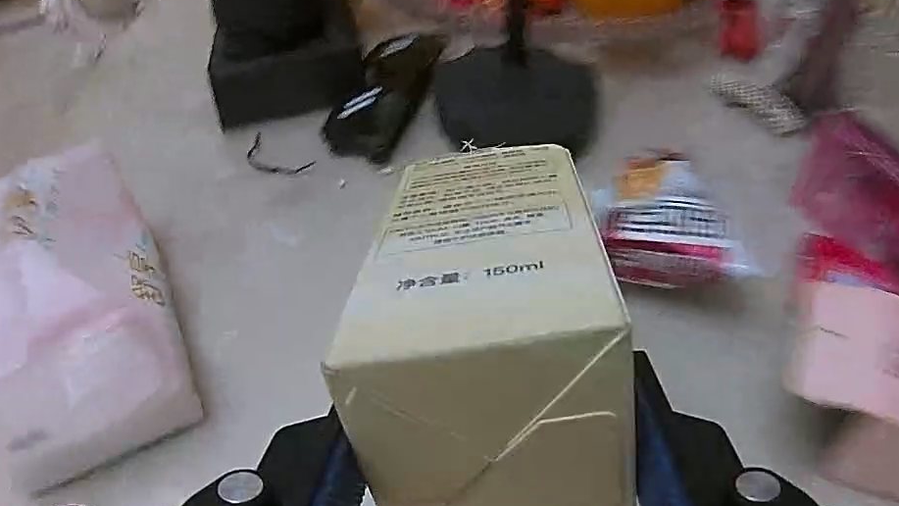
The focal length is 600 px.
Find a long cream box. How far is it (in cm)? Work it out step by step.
Pixel: (478, 370)
Edge pixels: (324, 364), (629, 331)
Span in pixels = sqrt((629 - 324)^2 + (364 - 331)^2) = 307 px
True span ≈ 4.7 cm
Distance = focal length * true span / span in pixels = 600 * 4.7 / 307 = 9.2 cm
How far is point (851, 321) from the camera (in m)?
0.192
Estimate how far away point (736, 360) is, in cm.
23.2
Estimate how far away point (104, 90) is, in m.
0.396
